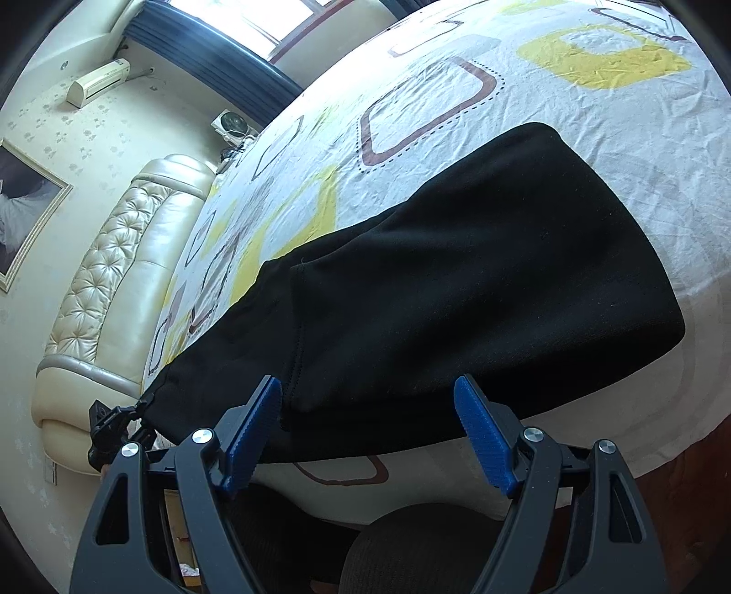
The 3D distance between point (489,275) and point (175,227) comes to 1.55 metres.
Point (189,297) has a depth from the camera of 0.71 metres.
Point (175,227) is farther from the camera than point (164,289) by 0.16 metres.
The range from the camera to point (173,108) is 1.64 metres.
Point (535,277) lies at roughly 0.11 metres from the camera.
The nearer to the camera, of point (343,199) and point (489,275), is point (489,275).
